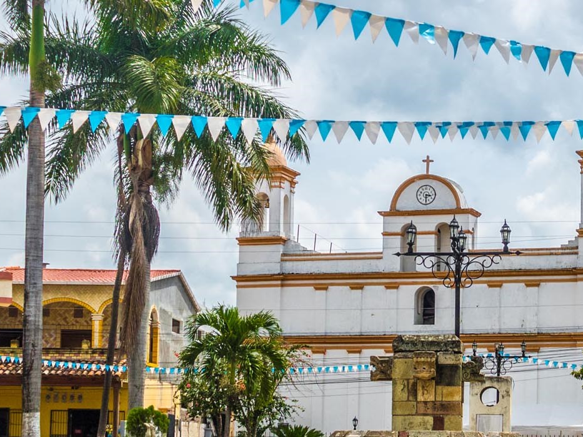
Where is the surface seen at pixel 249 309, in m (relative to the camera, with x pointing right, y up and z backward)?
(-1.31, -2.89, -41.29)

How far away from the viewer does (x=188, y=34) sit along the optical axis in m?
28.1

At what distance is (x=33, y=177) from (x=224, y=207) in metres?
7.08

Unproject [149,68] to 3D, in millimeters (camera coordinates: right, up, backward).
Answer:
(-2768, 2934, -25837)

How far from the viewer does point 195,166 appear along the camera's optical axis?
28.1 meters

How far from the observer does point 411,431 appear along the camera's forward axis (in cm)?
1838

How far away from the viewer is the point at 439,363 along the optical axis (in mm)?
18995

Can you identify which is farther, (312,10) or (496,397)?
(496,397)

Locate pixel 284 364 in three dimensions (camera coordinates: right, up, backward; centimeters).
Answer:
(-13, -288, -2576)

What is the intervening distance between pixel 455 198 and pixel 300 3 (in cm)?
2971

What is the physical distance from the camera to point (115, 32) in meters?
27.4

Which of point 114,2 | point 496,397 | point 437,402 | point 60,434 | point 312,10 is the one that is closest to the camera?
point 312,10

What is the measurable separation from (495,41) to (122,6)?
13.3 m

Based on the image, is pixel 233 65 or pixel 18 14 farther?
pixel 233 65

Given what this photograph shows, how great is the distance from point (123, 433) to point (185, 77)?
987 cm

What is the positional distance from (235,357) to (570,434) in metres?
13.2

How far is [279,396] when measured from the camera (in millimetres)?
31385

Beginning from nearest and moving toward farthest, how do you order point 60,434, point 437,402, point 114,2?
point 437,402, point 114,2, point 60,434

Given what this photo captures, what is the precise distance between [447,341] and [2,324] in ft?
82.5

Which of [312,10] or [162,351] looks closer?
[312,10]

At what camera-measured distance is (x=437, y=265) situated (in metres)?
33.0

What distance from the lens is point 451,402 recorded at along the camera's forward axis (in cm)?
1879

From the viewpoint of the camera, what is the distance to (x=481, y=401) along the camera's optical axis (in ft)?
87.3
